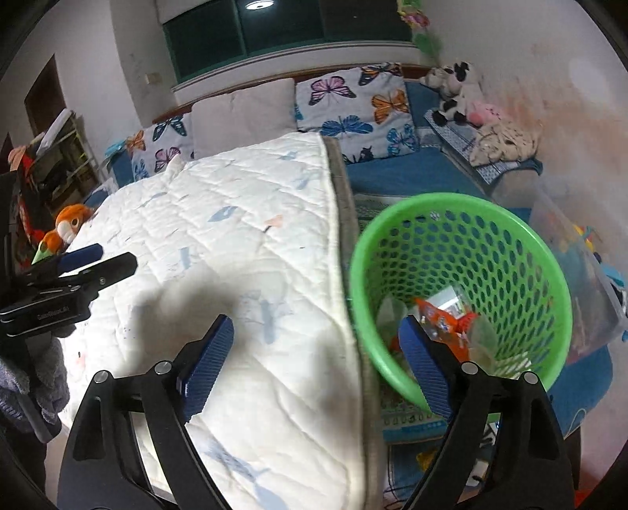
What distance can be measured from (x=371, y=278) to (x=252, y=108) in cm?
109.1

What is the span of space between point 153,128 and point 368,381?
4.936ft

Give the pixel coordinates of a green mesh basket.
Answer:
[459, 219]

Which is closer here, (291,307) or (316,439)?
(316,439)

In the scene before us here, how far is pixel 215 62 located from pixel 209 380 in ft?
7.594

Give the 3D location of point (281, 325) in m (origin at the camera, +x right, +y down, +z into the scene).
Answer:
(-0.030, 0.063, 0.204)

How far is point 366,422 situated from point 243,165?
49.1 centimetres

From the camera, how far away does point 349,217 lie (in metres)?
0.312

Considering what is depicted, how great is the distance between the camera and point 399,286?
375 mm

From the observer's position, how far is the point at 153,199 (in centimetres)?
45.6

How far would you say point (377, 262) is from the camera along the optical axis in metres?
0.273

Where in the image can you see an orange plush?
(66, 227)

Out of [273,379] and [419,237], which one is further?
[419,237]

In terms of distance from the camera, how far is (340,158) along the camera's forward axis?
442 millimetres

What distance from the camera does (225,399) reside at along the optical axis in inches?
6.30

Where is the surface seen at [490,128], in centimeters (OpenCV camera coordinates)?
(68.9, -49.2, 67.0)

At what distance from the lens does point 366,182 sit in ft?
3.052

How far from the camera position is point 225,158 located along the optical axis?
531mm

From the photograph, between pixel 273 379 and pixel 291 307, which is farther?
pixel 291 307
